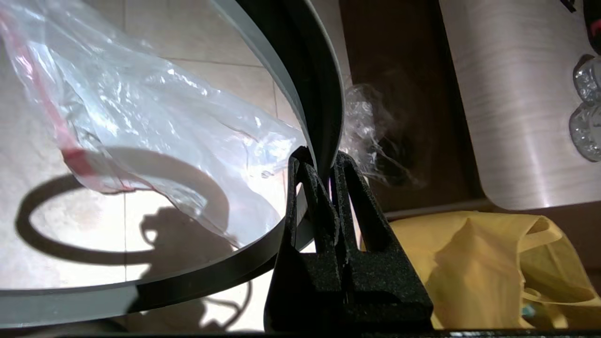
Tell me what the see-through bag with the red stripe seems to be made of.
Thin, clear plastic
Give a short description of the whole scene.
A black gripper is holding the edge of a grey and black hoop above a pale tiled floor. A clear plastic bag with a red stripe lies on the floor, with the shadows of the hoop and gripper cast nearby. On the right are a light-coloured tabletop with clear, glass-like objects on it and a yellow bag below.
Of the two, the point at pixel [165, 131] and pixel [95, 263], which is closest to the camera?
point at pixel [165, 131]
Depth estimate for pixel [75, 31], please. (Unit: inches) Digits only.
13.2
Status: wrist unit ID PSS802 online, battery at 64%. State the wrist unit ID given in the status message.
PSS802
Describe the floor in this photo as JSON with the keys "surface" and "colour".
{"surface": "tiled floor", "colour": "pale beige"}
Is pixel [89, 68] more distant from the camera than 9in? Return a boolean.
True
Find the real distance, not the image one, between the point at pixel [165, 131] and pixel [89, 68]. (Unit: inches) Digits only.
4.1
